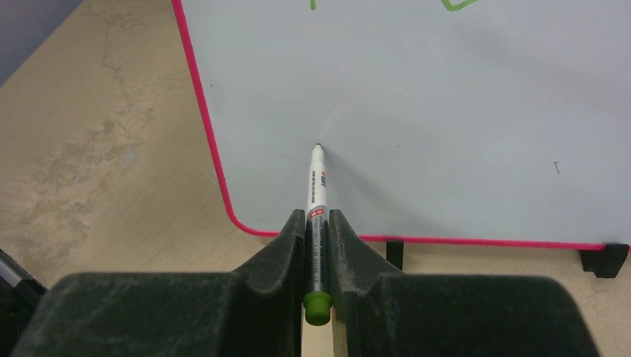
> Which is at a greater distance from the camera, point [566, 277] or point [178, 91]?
point [178, 91]
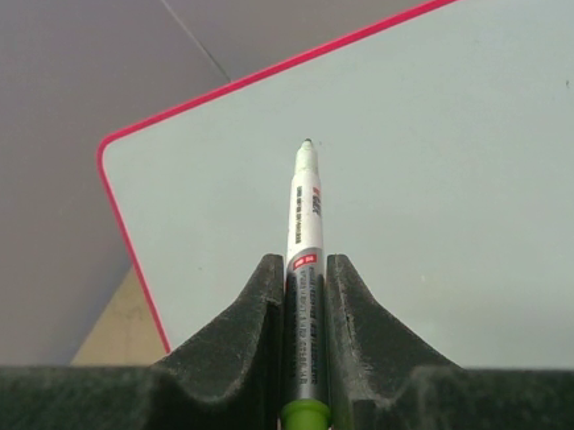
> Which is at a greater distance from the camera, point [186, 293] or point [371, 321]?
point [186, 293]
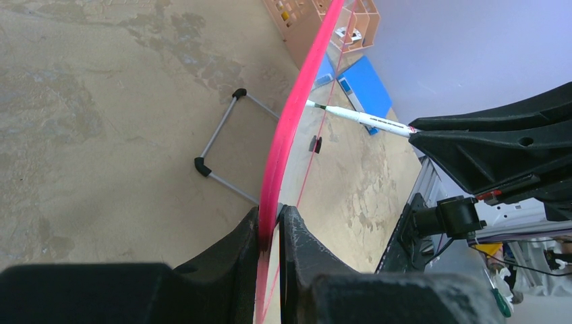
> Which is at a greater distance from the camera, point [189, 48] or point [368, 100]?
point [368, 100]
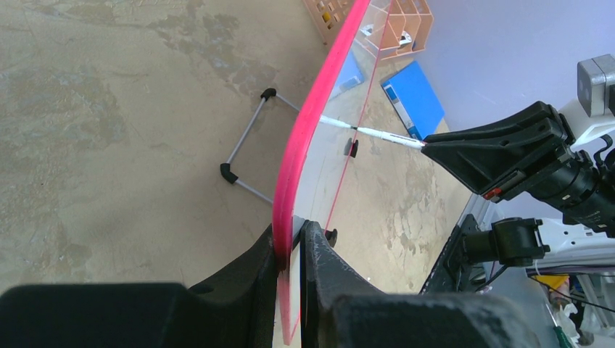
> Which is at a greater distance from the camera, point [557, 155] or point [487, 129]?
point [487, 129]
